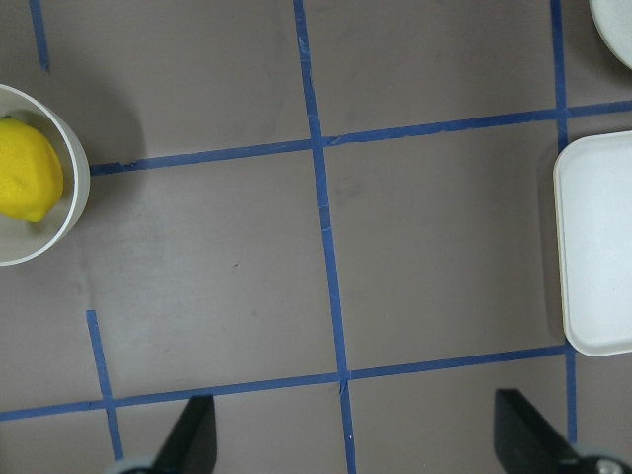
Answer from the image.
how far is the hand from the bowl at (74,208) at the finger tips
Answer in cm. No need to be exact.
32 centimeters
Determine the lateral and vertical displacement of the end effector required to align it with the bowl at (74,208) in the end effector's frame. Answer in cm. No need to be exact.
left by 22 centimeters; up by 6 centimeters
